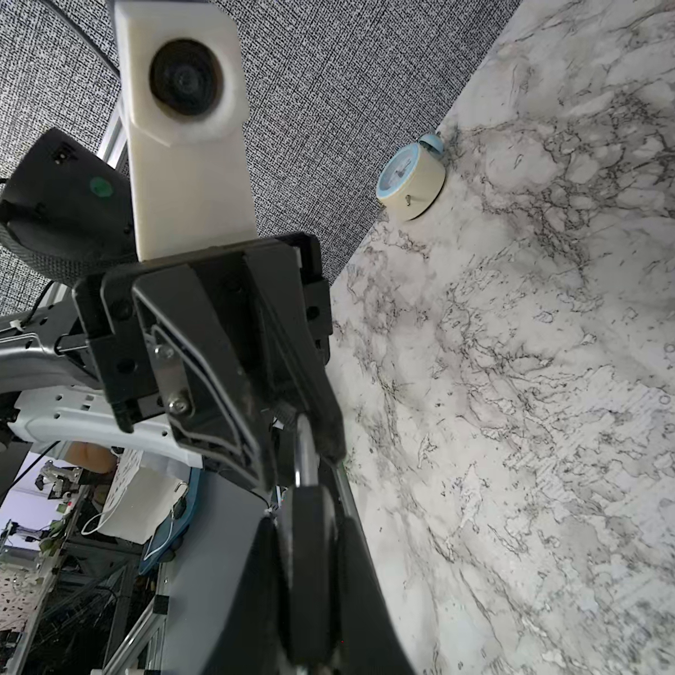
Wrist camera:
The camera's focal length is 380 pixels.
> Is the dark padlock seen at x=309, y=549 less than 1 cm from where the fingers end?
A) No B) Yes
A
